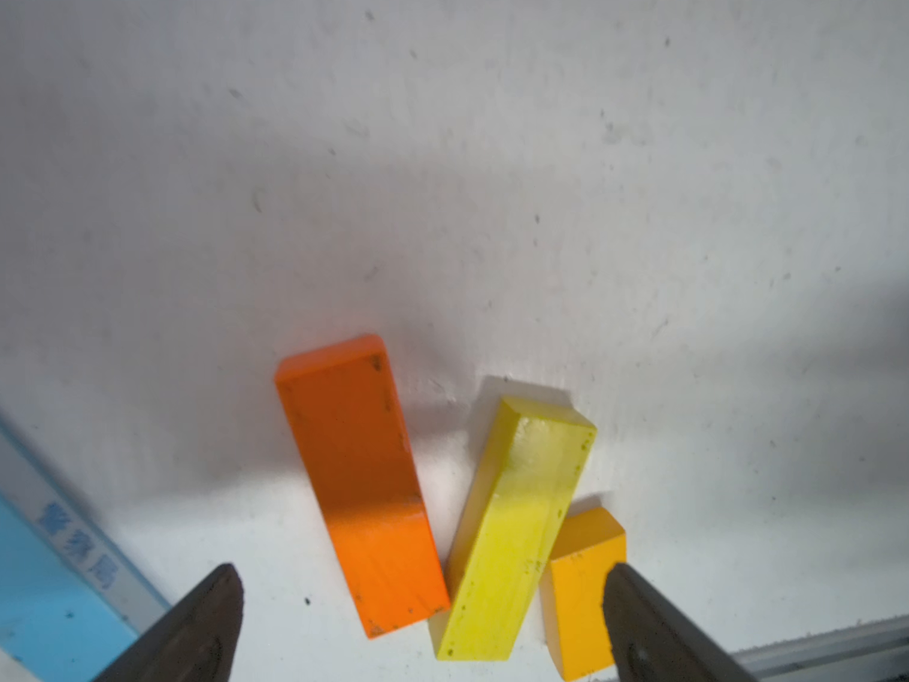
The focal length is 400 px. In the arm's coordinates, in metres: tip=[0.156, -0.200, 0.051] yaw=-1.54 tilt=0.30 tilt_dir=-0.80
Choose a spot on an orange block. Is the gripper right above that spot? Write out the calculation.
Orange block: pixel (355, 473)
Spot straight below the gripper: (384, 513)
Error right in the picture ≈ -0.008 m
Error up in the picture ≈ 0.013 m
Picture right, in the arm's axes = (cos(yaw), sin(yaw)) = (cos(-1.54), sin(-1.54)) = (0.031, -1.000)
Picture up, in the arm's axes = (-sin(yaw), cos(yaw)) = (1.000, 0.031)
Move = error right · picture right + error up · picture up = -0.008 · (0.031, -1.000) + 0.013 · (1.000, 0.031) = (0.013, 0.008) m
New position = tip + move = (0.156, -0.200) + (0.013, 0.008) = (0.169, -0.192) m
Distance to move = √(0.013² + 0.008²) = 0.015 m
Lined up (within 0.02 m)? 0.015 < 0.02, so yes
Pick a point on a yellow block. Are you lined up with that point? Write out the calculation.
Yellow block: pixel (517, 523)
Spot straight below the gripper: (384, 513)
Error right in the picture ≈ 0.045 m
Error up in the picture ≈ -0.013 m
Picture right, in the arm's axes = (cos(yaw), sin(yaw)) = (cos(-1.54), sin(-1.54)) = (0.031, -1.000)
Picture up, in the arm's axes = (-sin(yaw), cos(yaw)) = (1.000, 0.031)
Move = error right · picture right + error up · picture up = 0.045 · (0.031, -1.000) + (-0.013) · (1.000, 0.031) = (-0.012, -0.045) m
New position = tip + move = (0.156, -0.200) + (-0.012, -0.045) = (0.144, -0.245) m
Distance to move = √((-0.012)² + (-0.045)²) = 0.047 m
Lined up (within 0.02 m)? 0.047 ≥ 0.02, so no
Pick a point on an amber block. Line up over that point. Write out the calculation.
Amber block: pixel (581, 586)
Spot straight below the gripper: (384, 513)
Error right in the picture ≈ 0.072 m
Error up in the picture ≈ -0.043 m
Picture right, in the arm's axes = (cos(yaw), sin(yaw)) = (cos(-1.54), sin(-1.54)) = (0.031, -1.000)
Picture up, in the arm's axes = (-sin(yaw), cos(yaw)) = (1.000, 0.031)
Move = error right · picture right + error up · picture up = 0.072 · (0.031, -1.000) + (-0.043) · (1.000, 0.031) = (-0.041, -0.073) m
New position = tip + move = (0.156, -0.200) + (-0.041, -0.073) = (0.115, -0.273) m
Distance to move = √((-0.041)² + (-0.073)²) = 0.084 m
Lined up to begin with (within 0.02 m)? 0.084 ≥ 0.02, so no
